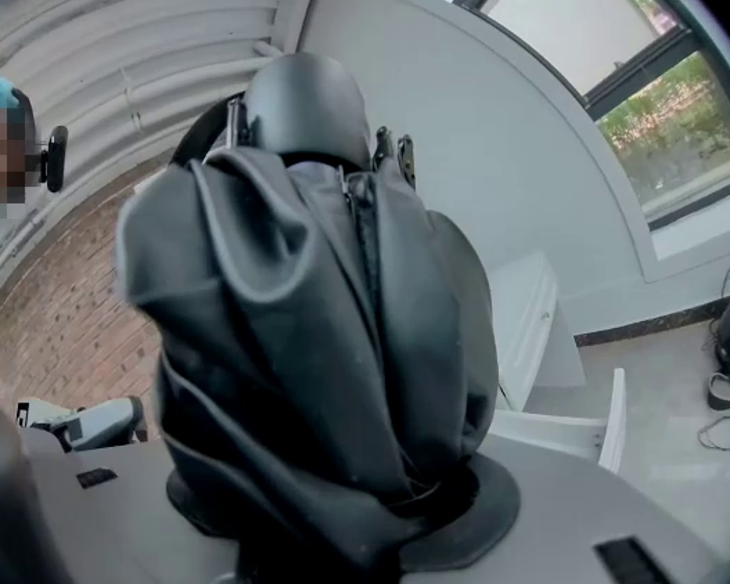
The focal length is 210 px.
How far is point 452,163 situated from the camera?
0.99m

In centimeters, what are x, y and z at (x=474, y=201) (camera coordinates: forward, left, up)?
(101.2, -57.2, 47.5)

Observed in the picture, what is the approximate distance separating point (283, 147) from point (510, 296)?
2.455 ft

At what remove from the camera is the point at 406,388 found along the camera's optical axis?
0.07m

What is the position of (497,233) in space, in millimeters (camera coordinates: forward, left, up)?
(1004, -691, 312)

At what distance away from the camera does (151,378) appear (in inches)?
21.62

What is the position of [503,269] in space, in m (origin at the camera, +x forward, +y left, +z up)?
(0.859, -0.614, 0.109)

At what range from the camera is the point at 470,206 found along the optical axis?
1.04m

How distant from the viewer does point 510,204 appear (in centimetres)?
90.3

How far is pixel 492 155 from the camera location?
0.85 m

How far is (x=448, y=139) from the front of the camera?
0.93 meters

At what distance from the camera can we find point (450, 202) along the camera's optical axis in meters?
1.10

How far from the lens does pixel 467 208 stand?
3.452 ft
